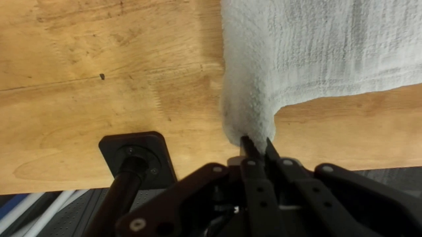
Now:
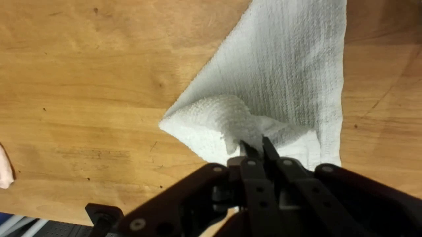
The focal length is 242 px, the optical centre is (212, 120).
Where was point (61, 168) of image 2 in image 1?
[48, 63]
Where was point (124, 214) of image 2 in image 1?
[169, 145]
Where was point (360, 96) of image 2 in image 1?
out of view
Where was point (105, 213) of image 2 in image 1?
[136, 146]
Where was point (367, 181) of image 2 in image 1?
on the gripper
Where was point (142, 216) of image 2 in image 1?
on the gripper
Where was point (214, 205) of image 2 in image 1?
on the gripper
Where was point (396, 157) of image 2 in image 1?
out of view
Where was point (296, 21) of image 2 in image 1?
out of view
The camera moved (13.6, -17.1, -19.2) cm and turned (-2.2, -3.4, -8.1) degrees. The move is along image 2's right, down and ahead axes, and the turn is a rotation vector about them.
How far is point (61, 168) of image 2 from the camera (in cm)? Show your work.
Match in image 1: (48, 63)
Lens distortion: small
With the camera's turn undone = (48, 63) rotated by (2.2, 3.4, 8.1) degrees = (76, 34)
Parallax in y = 34 - 168 = -134 px
Pixels from centre = 34 - 120 = -86 px
Depth = (focal length × move down - pixels from centre × move ahead) / parallax = (242 × (-17.1) - (-86) × (-19.2)) / (-134) = (-4138.2 - 1651.2) / (-134) = -5789.4 / (-134) = 43.2 cm
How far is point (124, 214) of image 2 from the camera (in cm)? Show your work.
Match in image 1: (169, 145)
Lens distortion: small
With the camera's turn undone = (169, 145) rotated by (2.2, 3.4, 8.1) degrees = (181, 130)
Parallax in y = 130 - 214 = -84 px
Pixels from centre = 130 - 120 = 10 px
Depth = (focal length × move down - pixels from centre × move ahead) / parallax = (242 × (-17.1) - 10 × (-19.2)) / (-84) = (-4138.2 - (-192)) / (-84) = -3946.2 / (-84) = 47.0 cm
